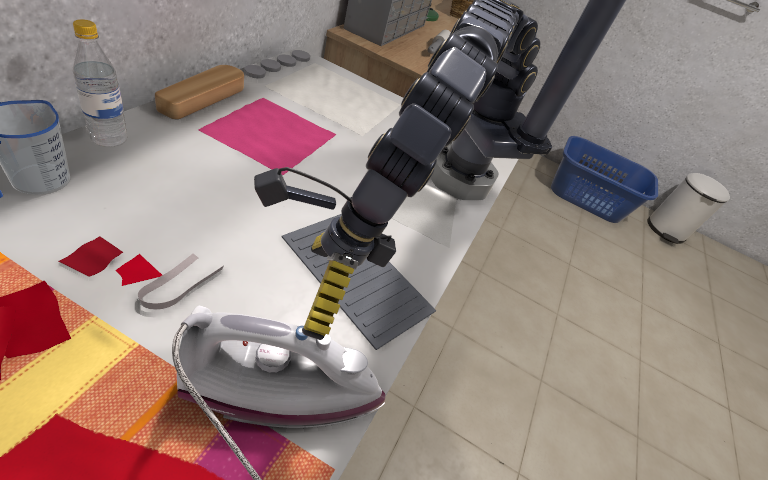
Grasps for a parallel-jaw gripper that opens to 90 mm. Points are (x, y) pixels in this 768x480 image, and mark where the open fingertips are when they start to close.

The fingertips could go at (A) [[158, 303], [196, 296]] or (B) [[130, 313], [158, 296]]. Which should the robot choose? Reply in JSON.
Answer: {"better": "B", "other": "slips"}

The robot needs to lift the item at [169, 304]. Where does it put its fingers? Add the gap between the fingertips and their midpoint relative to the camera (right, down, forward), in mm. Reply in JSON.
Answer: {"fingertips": [[168, 288], [187, 311]], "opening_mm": 50, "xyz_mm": [-299, 87, 621]}

